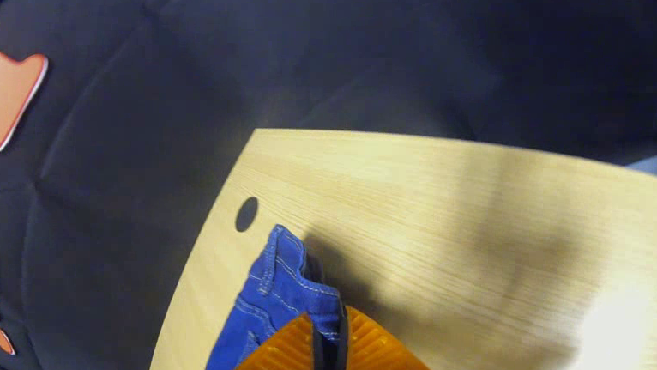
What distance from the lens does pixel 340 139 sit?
0.857 feet

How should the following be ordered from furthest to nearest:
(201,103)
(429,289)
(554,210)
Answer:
(201,103) → (429,289) → (554,210)

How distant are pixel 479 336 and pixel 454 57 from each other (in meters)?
0.483

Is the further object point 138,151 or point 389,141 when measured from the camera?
point 138,151

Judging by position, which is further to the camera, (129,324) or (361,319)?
(129,324)

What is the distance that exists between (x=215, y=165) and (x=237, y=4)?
0.291 meters

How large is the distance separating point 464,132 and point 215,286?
536 mm

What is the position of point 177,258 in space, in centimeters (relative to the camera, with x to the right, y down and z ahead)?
(-24.6, 13.4, 38.5)

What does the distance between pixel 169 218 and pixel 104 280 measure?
0.544 ft

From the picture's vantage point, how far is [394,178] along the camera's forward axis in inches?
7.59

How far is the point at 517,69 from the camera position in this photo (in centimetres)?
40.0

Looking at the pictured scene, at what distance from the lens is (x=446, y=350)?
10.7cm

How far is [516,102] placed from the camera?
455 mm

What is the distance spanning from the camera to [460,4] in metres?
0.328

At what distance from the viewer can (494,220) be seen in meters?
0.127

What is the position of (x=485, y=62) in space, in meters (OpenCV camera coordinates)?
(0.295, -0.265, 0.407)

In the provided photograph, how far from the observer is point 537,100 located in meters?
0.433

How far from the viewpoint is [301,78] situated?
0.412m

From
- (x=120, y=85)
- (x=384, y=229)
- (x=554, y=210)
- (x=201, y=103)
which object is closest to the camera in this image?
(x=554, y=210)

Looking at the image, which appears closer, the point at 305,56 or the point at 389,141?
the point at 389,141

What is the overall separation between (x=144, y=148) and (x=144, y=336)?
14.87 inches

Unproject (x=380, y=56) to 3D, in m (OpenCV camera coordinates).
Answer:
(0.085, -0.239, 0.400)

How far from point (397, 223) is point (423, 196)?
2.6cm
